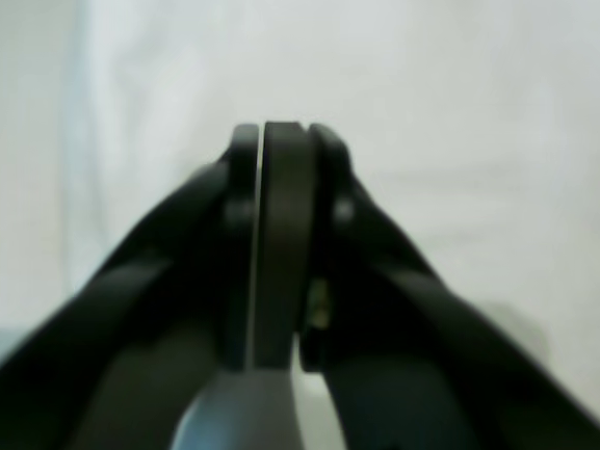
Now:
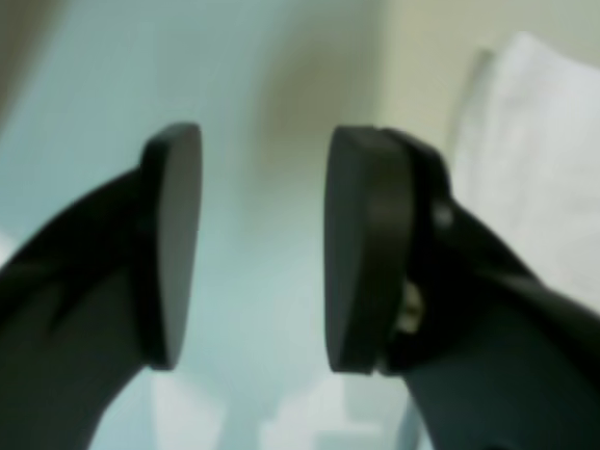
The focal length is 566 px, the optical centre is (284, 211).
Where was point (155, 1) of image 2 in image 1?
out of view
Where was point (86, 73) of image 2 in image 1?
out of view
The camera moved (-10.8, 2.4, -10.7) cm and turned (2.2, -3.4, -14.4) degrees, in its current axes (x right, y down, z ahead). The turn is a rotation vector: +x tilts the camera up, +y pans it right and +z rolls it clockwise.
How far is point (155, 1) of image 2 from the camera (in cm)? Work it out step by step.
In image 1: out of view, so can't triangulate
Estimated depth ~ 24.2 cm
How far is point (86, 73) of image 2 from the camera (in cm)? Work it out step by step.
In image 1: out of view, so can't triangulate
Estimated depth ~ 23.4 cm
